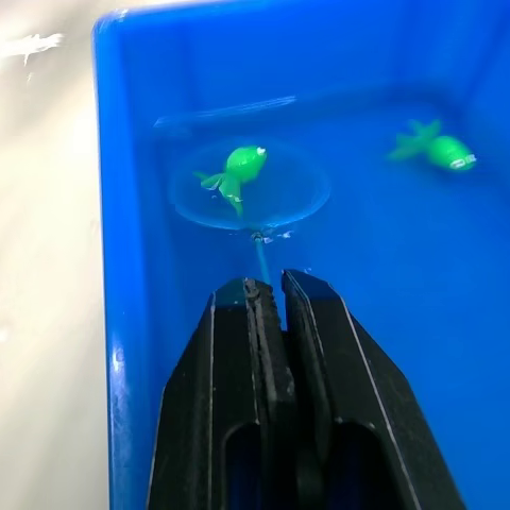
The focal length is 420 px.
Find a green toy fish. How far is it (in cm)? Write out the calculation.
Position in the image: (445, 151)
Endpoints: (397, 136), (468, 150)
Size in the image = sqrt((468 - 397)**2 + (150 - 136)**2) = 72 px
Physical size ~ 3.5 cm
Depth = focal length * physical size / size in the image = 420 * 3.5 / 72 = 20.4 cm
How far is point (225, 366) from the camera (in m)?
0.06
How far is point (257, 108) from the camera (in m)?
0.23
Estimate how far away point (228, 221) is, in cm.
17.7
